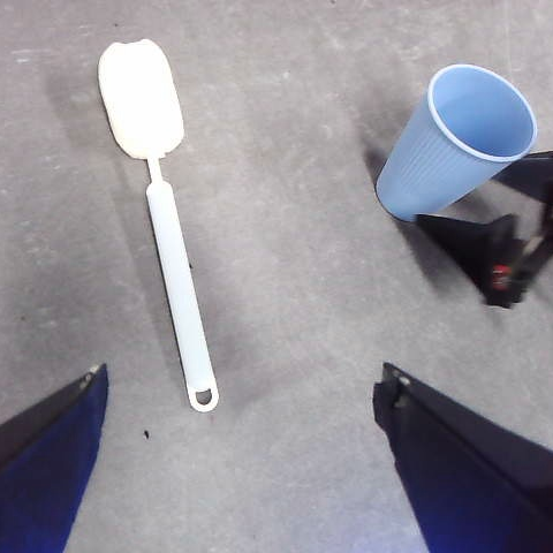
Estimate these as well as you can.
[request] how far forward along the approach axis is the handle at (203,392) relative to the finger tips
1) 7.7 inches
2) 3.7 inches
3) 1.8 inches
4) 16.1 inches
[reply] 1) 7.7 inches
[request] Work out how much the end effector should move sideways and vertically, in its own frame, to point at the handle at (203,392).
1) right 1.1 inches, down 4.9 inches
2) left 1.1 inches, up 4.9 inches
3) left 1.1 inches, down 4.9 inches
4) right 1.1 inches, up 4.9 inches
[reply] 3) left 1.1 inches, down 4.9 inches
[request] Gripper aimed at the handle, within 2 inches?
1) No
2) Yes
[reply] 1) No
